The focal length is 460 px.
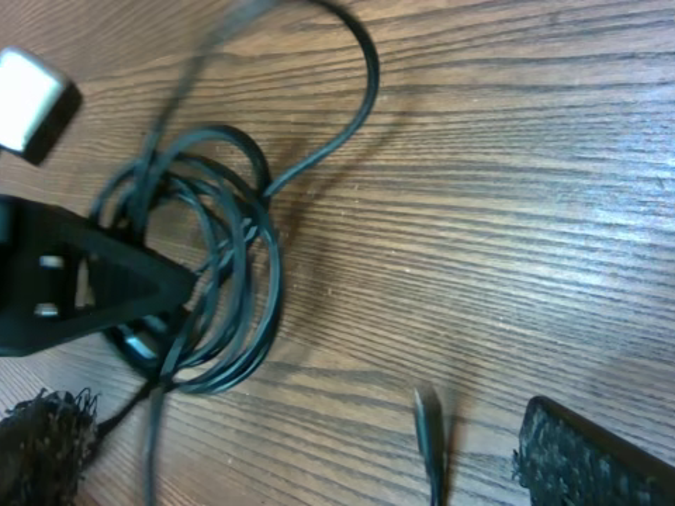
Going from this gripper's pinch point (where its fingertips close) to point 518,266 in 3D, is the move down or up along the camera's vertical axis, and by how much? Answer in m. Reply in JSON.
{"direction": "up", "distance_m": 0.030}

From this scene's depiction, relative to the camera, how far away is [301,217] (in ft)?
0.755

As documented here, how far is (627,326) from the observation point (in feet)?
0.491

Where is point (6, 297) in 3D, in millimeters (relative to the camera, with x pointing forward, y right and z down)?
(173, -133, 18)

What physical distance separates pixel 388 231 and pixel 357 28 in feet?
0.313

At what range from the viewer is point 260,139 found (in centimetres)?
24.8

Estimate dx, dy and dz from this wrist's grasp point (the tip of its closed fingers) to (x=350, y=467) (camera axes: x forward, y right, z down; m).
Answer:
(0.117, 0.012, 0.065)

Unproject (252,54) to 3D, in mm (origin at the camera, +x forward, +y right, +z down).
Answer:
(253, -48, -112)

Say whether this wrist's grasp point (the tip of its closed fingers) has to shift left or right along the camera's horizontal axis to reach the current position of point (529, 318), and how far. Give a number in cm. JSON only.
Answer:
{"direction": "right", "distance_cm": 7.4}

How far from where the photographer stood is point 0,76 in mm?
174

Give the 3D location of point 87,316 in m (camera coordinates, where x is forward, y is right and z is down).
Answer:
(0.192, -0.109, 0.028)

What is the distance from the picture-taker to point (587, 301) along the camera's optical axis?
0.156 meters

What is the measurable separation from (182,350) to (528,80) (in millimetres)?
188

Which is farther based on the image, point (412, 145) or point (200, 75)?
point (200, 75)

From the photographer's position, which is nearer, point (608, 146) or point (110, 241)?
point (608, 146)

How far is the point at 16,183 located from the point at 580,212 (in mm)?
545

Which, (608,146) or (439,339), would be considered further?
(439,339)

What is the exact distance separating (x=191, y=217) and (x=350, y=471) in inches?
6.85

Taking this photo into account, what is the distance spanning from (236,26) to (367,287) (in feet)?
0.568

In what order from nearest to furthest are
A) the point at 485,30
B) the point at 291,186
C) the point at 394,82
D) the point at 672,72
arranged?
the point at 672,72 → the point at 485,30 → the point at 394,82 → the point at 291,186

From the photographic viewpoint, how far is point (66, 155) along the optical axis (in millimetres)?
398

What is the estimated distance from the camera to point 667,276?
14.4 cm

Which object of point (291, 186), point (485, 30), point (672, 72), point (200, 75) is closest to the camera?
point (672, 72)

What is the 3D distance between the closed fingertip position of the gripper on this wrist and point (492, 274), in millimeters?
106

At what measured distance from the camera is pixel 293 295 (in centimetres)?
23.3

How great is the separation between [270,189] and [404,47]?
9.0cm

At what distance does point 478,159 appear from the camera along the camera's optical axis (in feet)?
0.583
